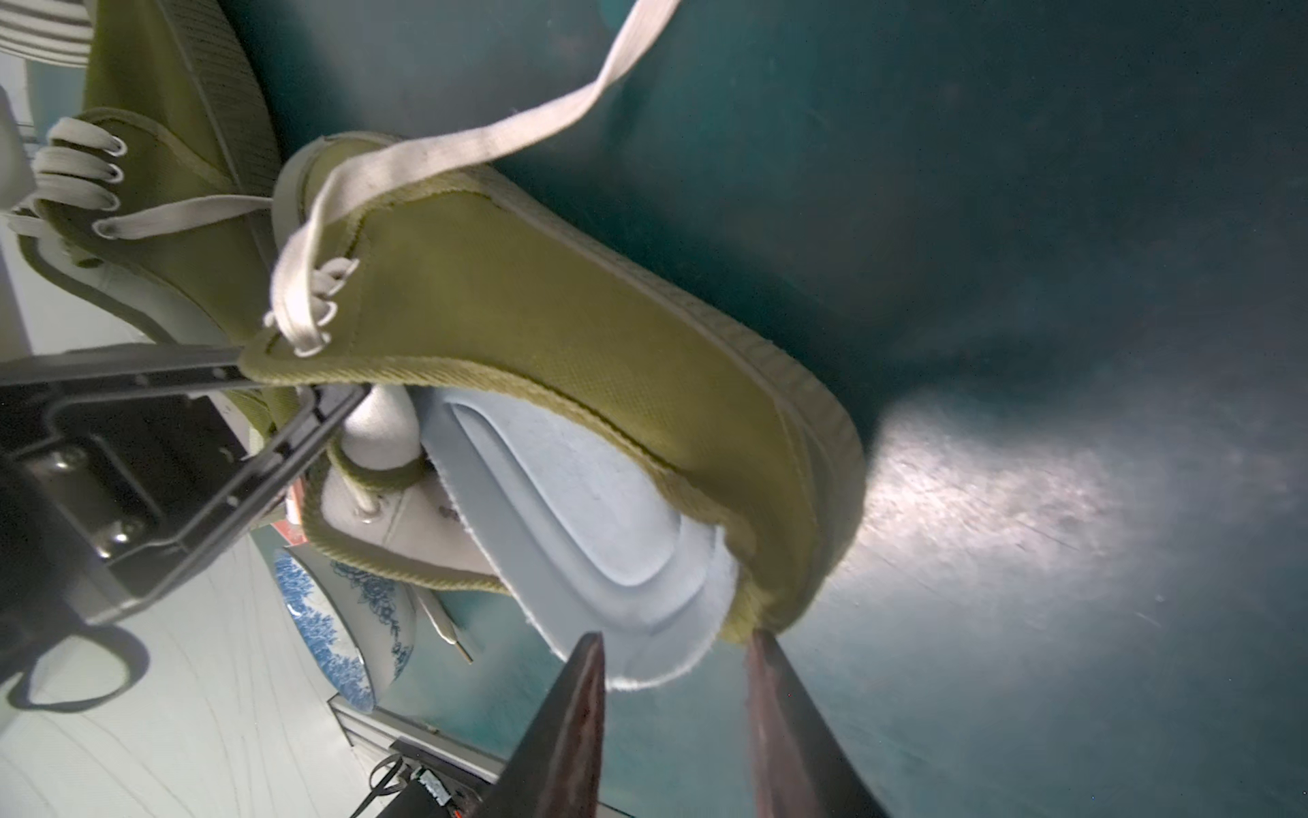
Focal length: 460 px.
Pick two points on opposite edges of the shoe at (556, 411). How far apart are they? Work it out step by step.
Actual size ≈ 14.8 cm
Opposite edges: (437, 138), (673, 677)
Size in pixels = √((673 - 437)² + (677 - 138)²) = 588 px
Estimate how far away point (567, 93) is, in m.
0.154
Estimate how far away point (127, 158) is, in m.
0.217
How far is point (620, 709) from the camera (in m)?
0.249
